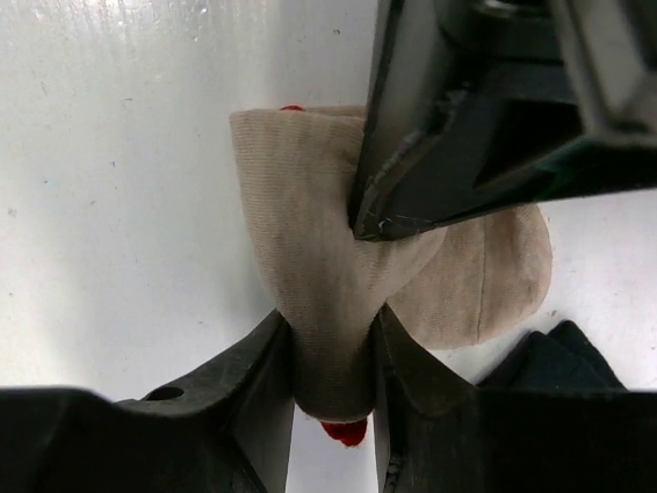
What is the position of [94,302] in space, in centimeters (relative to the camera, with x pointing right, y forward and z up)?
(-7.2, 14.4, -1.7)

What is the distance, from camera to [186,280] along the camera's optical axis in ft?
0.48

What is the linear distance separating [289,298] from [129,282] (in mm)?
59

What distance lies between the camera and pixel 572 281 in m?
0.17

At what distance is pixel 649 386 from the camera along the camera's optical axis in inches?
7.64

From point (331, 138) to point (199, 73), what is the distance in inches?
1.80

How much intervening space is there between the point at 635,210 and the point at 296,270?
131mm

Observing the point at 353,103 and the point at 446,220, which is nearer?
the point at 446,220

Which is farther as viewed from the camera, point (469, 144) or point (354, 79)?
point (354, 79)

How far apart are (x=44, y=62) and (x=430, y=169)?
4.06 inches

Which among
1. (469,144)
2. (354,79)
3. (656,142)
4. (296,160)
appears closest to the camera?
(656,142)

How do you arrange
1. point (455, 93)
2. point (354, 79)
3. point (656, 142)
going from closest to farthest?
point (656, 142) < point (455, 93) < point (354, 79)

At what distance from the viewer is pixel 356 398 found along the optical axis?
11.9cm

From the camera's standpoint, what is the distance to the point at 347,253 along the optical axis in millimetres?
111

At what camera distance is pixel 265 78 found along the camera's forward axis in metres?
0.13

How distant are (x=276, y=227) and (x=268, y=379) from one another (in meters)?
0.04

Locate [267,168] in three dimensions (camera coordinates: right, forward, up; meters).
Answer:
(-0.014, 0.105, 0.018)

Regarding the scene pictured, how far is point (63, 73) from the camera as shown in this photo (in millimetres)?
121

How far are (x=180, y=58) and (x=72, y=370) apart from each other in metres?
0.10

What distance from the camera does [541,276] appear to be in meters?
0.14

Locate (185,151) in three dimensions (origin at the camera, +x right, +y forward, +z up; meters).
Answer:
(-0.041, 0.132, 0.027)

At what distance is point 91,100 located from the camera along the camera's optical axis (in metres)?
0.12

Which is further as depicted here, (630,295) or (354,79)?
(630,295)
